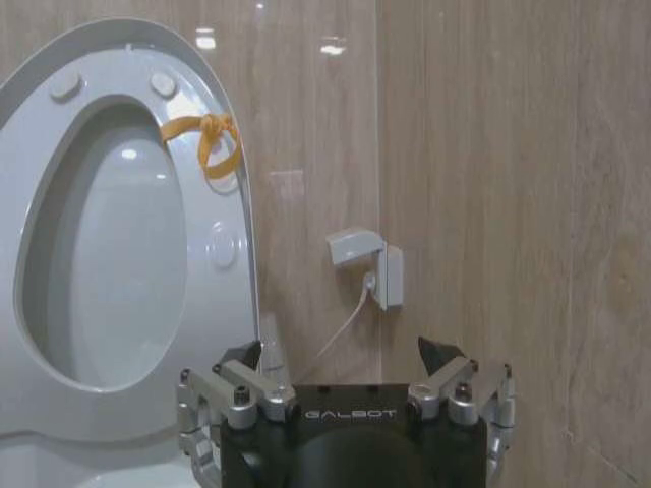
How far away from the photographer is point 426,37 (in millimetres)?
637

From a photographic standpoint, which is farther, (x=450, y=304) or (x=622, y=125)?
(x=450, y=304)

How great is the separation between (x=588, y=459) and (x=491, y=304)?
0.172 metres

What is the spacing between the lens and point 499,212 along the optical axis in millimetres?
433

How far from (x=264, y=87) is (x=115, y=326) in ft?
1.562

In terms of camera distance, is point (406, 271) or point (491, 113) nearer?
point (491, 113)

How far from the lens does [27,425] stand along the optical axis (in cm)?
35.8

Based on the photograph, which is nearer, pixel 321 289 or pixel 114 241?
pixel 114 241

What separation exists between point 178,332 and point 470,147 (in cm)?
44.6

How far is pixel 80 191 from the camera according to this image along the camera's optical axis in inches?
17.42

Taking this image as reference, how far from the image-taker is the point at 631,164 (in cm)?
26.8

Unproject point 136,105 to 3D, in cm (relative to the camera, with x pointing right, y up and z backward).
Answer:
(-27.1, 15.3, -46.0)

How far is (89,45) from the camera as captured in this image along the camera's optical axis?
1.525 ft

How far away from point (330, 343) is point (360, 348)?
0.233ft

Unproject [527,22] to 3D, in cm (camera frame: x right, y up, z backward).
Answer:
(23.3, 19.9, -37.8)

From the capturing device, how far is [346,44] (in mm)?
755

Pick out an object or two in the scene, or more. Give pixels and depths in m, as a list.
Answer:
- wall socket box [394, 277]: 0.692 m

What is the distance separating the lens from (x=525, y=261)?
38.9 cm
